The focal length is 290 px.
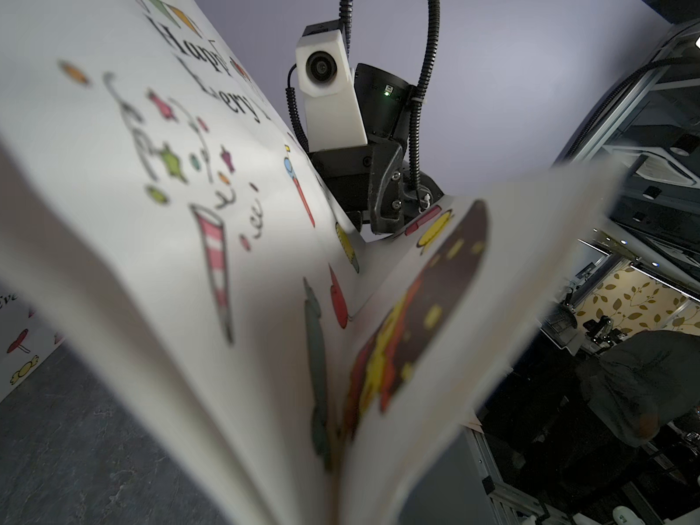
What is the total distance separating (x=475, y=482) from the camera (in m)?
0.73

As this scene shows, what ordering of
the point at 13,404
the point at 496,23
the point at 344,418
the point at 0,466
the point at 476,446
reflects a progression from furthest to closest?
the point at 476,446 > the point at 496,23 > the point at 13,404 > the point at 0,466 > the point at 344,418

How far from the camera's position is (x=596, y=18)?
1.936 ft

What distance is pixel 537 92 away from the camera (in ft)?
2.09

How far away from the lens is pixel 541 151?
0.68 meters

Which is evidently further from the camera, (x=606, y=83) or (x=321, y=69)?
(x=606, y=83)

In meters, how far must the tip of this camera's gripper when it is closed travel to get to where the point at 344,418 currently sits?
0.03

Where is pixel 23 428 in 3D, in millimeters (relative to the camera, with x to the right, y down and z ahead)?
(-409, 195, 338)

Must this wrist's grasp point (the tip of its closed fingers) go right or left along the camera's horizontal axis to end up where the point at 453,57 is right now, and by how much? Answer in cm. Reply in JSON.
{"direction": "right", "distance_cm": 21.2}

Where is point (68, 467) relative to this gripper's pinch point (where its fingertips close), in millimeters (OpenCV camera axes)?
(-338, 186, 242)

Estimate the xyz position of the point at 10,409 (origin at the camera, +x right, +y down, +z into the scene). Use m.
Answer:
(-0.434, 0.176, 0.345)

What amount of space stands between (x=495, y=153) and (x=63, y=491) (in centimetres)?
88.8

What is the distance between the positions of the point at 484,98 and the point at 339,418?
0.73 metres

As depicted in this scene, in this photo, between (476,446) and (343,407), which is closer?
(343,407)

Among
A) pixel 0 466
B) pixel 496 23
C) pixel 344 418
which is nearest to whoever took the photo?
pixel 344 418

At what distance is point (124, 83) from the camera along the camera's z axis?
0.05 metres

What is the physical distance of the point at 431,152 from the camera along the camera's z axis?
675 mm

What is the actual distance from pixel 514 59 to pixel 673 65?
0.898 feet

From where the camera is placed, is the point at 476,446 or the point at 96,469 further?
the point at 476,446

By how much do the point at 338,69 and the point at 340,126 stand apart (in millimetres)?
32

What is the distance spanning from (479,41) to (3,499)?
0.95 m

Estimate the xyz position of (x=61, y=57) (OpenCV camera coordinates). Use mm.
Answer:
(-43, -29, 40)

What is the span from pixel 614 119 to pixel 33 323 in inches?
40.71

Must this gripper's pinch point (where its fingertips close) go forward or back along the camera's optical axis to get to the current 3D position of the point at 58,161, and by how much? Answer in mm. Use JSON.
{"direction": "back", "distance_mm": 59}

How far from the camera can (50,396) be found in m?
0.38

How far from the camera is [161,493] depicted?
0.37m

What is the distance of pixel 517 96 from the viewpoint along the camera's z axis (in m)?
0.64
